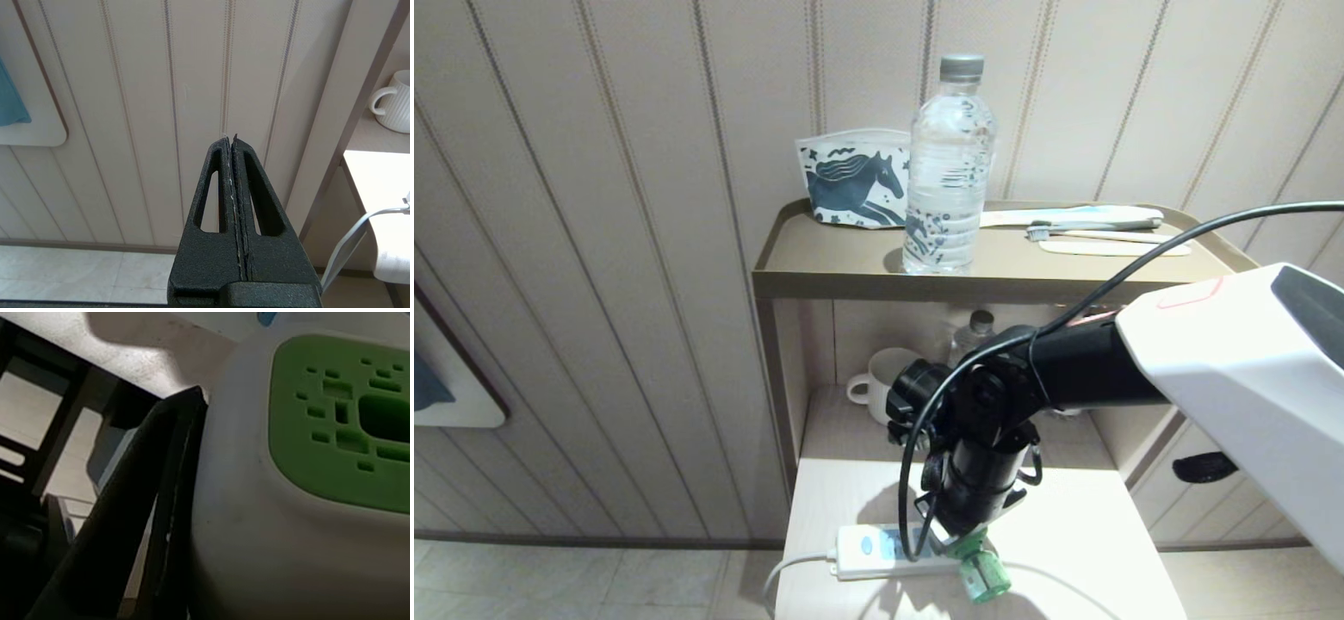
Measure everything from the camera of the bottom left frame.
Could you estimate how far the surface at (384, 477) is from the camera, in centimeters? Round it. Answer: About 8cm
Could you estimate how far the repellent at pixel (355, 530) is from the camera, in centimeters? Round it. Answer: About 8cm
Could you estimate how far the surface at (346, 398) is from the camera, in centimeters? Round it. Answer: About 9cm
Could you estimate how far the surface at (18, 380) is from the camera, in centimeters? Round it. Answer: About 86cm
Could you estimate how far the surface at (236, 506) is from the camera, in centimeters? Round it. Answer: About 8cm
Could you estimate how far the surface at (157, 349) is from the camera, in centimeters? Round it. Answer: About 19cm
